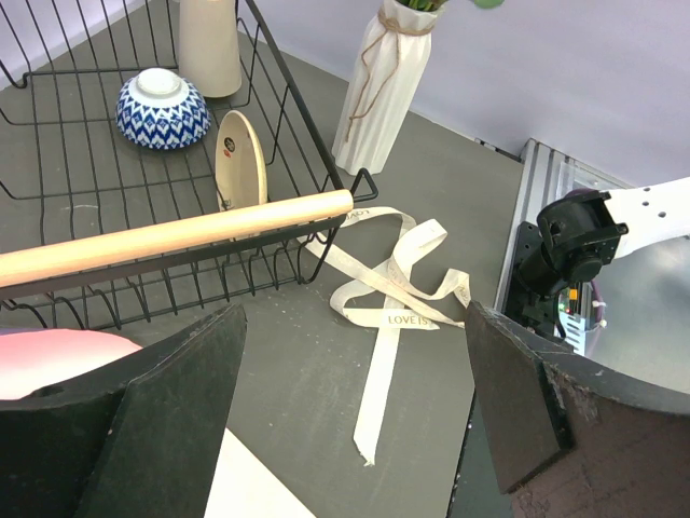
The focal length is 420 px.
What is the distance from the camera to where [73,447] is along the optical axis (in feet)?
0.198

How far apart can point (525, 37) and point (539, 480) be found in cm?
71.2

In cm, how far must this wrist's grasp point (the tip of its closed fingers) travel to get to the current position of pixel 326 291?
35.3

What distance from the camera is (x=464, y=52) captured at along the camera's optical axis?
27.04 inches

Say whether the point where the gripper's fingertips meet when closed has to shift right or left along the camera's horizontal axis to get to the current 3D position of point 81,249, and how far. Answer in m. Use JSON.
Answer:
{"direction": "left", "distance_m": 0.162}

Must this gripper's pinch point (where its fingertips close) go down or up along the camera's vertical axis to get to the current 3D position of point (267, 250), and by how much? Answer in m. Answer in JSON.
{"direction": "up", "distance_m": 0.030}

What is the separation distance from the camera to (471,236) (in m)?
0.603

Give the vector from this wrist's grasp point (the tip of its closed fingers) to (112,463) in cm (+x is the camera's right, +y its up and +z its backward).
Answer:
(-4.1, -1.5, 7.9)

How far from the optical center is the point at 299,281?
0.493 meters

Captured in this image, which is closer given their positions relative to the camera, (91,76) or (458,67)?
(91,76)

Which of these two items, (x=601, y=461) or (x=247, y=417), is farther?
(x=247, y=417)

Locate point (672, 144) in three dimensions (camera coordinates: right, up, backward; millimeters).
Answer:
(532, 191, -689)

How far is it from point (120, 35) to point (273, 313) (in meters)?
0.508

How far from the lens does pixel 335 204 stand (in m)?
0.311

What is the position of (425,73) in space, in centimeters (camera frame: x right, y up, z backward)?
(13.1, 32.5, -73.4)

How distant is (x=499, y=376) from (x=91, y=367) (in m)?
0.398

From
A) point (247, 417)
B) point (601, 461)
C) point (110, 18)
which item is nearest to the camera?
point (601, 461)

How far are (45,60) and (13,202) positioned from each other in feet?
0.785

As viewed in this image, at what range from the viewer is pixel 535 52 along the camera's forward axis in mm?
651

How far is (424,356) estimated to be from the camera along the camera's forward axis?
0.486m

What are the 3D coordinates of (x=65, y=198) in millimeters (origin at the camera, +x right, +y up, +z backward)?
(-323, 70, -472)

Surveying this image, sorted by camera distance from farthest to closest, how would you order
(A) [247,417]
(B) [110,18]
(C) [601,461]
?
(B) [110,18] → (A) [247,417] → (C) [601,461]

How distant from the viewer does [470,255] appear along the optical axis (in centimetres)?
58.4

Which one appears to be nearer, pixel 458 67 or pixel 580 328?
pixel 580 328

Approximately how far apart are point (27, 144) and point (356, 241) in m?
0.415

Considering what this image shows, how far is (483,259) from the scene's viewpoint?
58.6cm

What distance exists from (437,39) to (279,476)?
668mm
